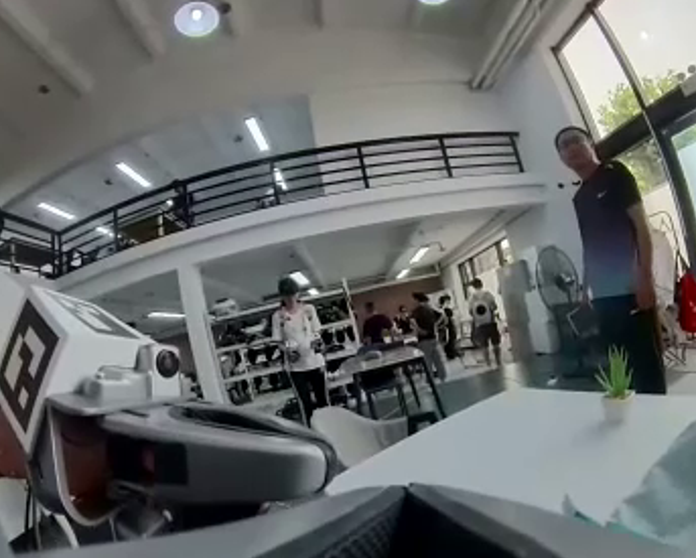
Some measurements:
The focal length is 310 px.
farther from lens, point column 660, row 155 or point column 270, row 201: point column 270, row 201
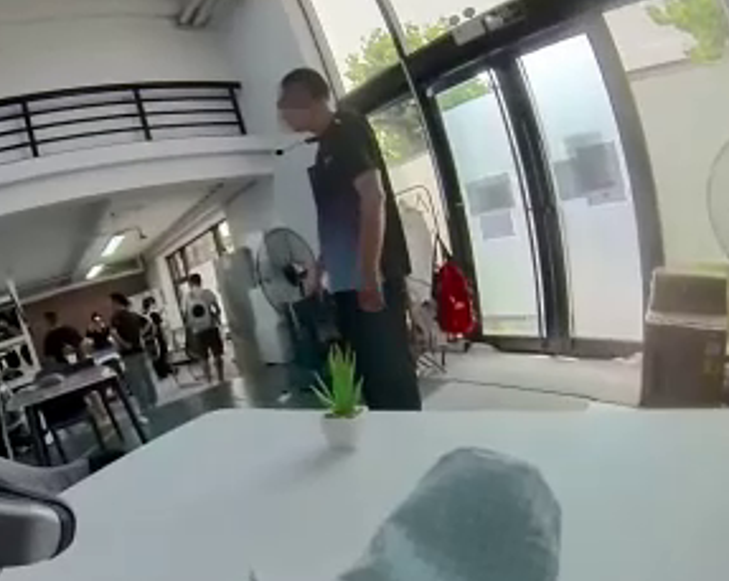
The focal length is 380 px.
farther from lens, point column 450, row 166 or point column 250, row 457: point column 450, row 166
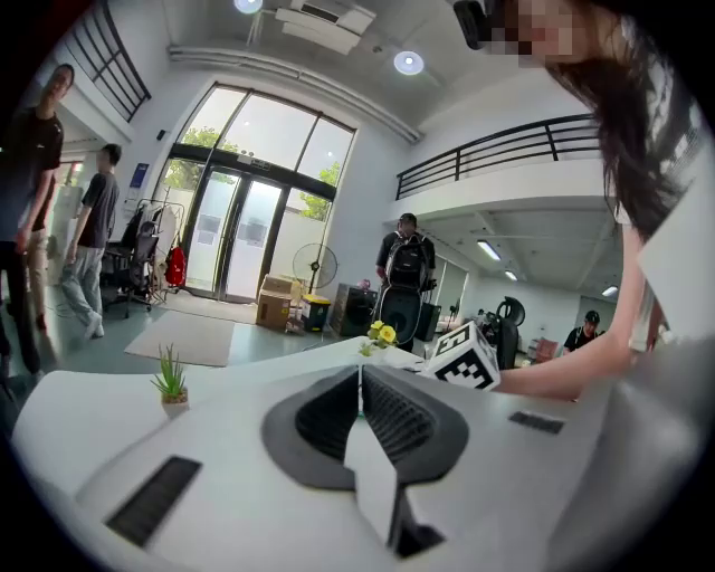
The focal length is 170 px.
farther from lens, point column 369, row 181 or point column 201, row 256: point column 369, row 181
